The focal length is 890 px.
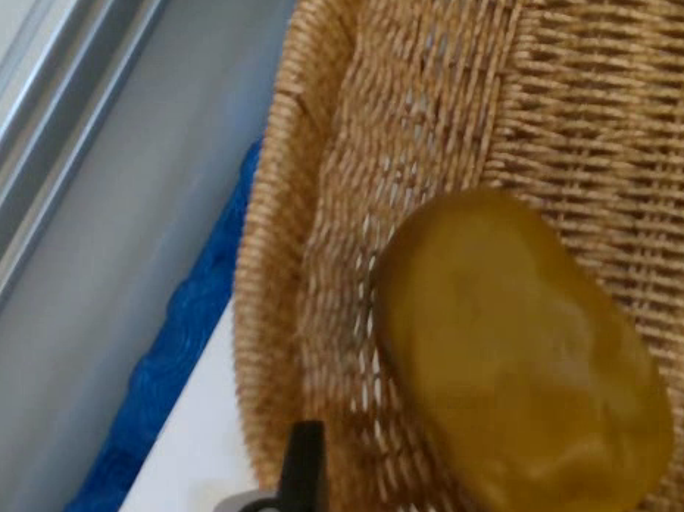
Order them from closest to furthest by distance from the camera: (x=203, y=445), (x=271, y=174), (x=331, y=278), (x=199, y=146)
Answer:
1. (x=271, y=174)
2. (x=331, y=278)
3. (x=203, y=445)
4. (x=199, y=146)

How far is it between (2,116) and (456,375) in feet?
0.77

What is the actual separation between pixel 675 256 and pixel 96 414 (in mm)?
399

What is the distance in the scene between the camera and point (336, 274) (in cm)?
24.8

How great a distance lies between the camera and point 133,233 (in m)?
0.51

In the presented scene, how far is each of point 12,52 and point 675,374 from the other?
27.9 centimetres

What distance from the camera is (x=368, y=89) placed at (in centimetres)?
25.6

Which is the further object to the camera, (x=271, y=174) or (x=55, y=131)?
(x=55, y=131)

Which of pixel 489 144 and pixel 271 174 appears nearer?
pixel 271 174

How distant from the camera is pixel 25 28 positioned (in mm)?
367

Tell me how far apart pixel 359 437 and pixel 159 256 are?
0.32 metres

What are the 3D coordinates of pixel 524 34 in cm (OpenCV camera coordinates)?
(5.7, -7.0, 28.3)

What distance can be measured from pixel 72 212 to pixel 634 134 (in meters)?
0.29

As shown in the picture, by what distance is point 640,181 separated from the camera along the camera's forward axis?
269mm

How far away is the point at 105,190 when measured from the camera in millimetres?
466

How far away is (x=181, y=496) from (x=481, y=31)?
18.0 centimetres

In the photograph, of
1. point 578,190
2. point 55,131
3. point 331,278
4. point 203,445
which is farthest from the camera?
point 55,131

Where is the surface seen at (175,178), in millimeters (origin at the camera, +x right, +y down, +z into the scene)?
(-96, -45, 520)

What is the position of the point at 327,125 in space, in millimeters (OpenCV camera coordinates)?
(-4, -35, 240)

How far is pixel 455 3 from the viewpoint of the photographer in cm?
28.1

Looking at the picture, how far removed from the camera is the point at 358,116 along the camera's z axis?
0.833 ft

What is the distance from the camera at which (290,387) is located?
223 millimetres

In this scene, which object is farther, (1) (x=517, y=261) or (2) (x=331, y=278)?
(2) (x=331, y=278)
